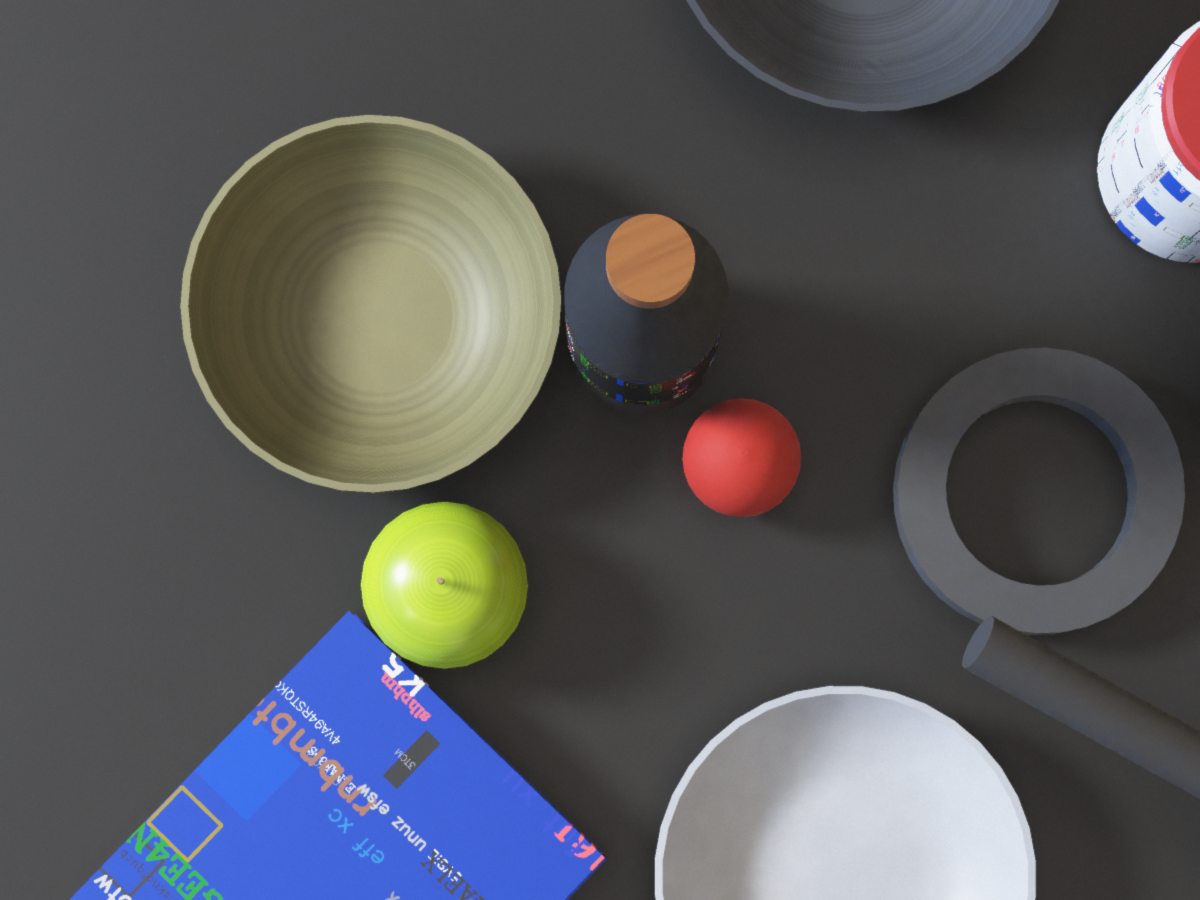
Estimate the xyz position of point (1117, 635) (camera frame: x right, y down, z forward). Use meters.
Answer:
(0.208, 0.075, 1.336)

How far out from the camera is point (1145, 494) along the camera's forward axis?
4.320 ft

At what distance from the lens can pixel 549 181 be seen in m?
1.352

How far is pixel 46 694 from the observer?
133.4 centimetres

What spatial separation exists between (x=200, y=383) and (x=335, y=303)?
0.075 meters

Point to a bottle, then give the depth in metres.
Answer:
(644, 312), 1.144 metres

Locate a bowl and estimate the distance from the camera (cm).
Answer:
(370, 303), 134.4 cm

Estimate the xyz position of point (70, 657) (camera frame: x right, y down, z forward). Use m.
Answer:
(-0.213, 0.083, 1.335)

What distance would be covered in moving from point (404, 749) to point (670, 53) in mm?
304

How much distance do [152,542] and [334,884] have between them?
16.0 cm

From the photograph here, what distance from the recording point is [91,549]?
1.339m

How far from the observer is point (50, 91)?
1355mm

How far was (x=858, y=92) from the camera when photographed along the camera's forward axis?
52.08 inches

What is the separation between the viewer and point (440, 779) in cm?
129.6

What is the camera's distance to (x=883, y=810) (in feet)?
4.349

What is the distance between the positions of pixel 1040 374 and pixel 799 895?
0.750ft
